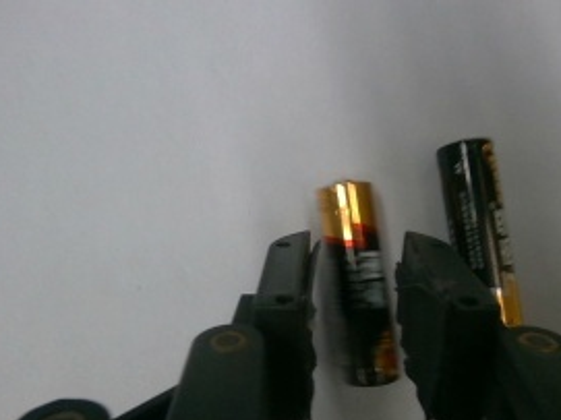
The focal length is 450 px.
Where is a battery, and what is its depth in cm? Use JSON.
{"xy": [355, 280], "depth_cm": 10.1}
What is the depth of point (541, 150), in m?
0.122
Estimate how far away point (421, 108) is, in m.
0.123
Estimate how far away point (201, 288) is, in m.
0.121
